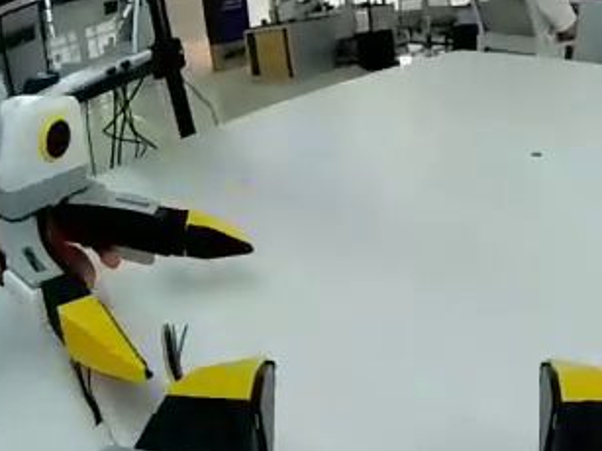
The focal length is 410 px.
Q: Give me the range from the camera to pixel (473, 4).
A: Somewhere near 196.9 centimeters.
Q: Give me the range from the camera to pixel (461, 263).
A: Somewhere near 25.7 centimeters.
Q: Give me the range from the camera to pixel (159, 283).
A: Somewhere near 31.3 centimeters.
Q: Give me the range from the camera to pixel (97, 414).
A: Somewhere near 20.6 centimeters.
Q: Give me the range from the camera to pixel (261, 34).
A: Somewhere near 478.1 centimeters.
